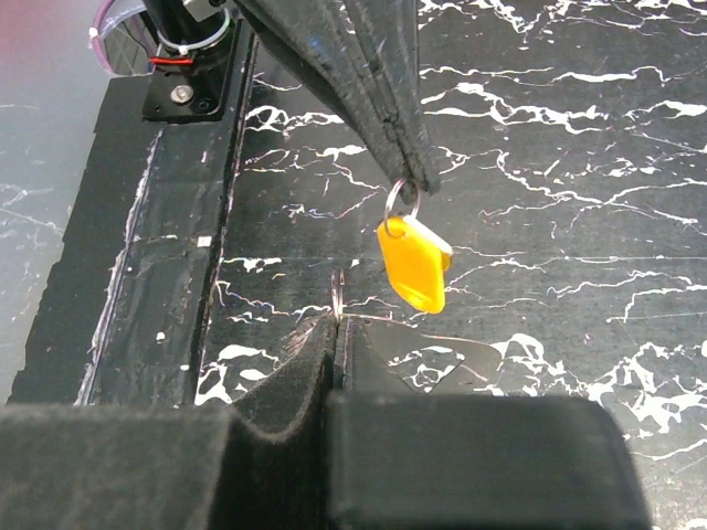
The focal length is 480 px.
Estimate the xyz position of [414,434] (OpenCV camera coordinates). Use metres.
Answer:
(0.004, 0.011, 0.032)

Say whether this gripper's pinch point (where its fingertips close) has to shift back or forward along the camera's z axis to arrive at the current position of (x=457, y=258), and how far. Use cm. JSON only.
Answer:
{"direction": "forward", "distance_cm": 17.3}

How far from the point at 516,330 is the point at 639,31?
0.290 metres

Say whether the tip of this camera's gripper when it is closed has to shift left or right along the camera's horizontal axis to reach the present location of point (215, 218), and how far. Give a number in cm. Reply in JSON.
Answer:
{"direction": "left", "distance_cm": 9.9}

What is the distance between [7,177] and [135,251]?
0.150 meters

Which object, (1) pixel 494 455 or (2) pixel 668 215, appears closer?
(1) pixel 494 455

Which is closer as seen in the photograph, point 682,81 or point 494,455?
point 494,455

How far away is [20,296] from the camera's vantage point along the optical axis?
1.145 feet

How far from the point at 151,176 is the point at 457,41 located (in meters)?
0.280

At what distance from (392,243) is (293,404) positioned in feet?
0.244

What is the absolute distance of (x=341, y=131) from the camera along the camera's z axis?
0.381 metres

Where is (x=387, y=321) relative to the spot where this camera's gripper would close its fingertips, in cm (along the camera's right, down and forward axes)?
(2.6, 1.7, 15.9)

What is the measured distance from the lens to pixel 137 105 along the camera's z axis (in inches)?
16.52

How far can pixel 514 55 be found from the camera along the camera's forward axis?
397 millimetres

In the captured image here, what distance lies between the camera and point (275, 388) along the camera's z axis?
0.089 m

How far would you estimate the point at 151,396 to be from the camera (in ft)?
1.009

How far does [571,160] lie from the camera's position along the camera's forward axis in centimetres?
34.5

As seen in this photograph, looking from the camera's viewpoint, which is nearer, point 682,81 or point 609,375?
point 609,375

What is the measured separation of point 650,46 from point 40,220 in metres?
0.508

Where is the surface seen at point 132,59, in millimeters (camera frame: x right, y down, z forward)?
(-207, -192, 451)

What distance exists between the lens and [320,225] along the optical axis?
0.346 metres

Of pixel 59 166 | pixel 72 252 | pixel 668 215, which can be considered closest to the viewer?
pixel 668 215

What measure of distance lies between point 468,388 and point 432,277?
0.163 meters

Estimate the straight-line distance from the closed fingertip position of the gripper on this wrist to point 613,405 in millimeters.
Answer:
206

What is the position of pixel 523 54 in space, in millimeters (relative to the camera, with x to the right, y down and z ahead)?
(142, -176, 396)

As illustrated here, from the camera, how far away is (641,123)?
1.157 feet

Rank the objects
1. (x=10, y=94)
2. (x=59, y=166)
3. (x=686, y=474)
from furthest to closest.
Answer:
(x=10, y=94) > (x=59, y=166) > (x=686, y=474)
